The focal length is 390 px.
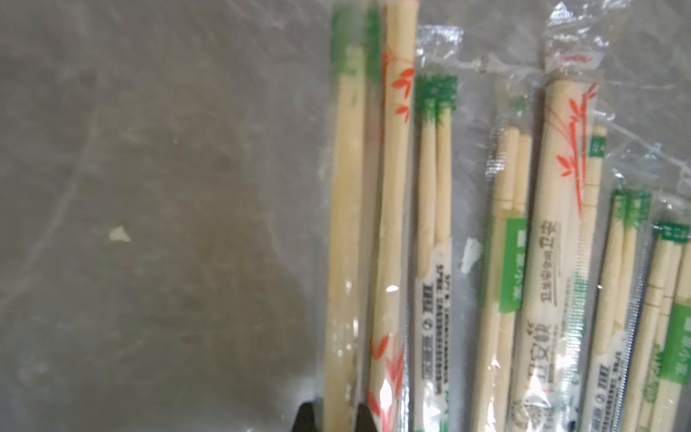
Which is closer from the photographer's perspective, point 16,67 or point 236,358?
point 16,67

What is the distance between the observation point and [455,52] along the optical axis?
0.113 meters

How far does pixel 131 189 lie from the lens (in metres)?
0.090

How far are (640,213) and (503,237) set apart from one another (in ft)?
0.189

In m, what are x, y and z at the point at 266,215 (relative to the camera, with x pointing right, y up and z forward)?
(-0.021, 0.000, 0.100)

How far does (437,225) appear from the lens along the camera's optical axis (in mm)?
112

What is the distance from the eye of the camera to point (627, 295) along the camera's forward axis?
0.466ft

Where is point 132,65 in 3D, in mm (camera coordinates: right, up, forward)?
(-49, 33, 87)

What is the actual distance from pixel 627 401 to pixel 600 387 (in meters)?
0.018

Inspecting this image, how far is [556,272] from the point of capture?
12.7 centimetres

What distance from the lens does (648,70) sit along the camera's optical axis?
0.452 ft

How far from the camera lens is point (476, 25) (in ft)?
0.375

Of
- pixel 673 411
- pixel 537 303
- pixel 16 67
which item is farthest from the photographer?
pixel 673 411

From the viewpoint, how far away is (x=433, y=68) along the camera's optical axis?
11.1 cm

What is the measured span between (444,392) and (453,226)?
4.6 cm

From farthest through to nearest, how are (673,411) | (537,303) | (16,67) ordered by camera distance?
(673,411) → (537,303) → (16,67)

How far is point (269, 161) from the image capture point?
99mm

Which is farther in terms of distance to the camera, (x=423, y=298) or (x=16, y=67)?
(x=423, y=298)

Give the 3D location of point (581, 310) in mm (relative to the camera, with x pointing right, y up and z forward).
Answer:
(77, -29, 133)

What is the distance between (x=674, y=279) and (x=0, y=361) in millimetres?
206

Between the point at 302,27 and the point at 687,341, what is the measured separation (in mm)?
169

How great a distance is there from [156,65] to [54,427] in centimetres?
8.4

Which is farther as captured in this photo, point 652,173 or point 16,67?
point 652,173
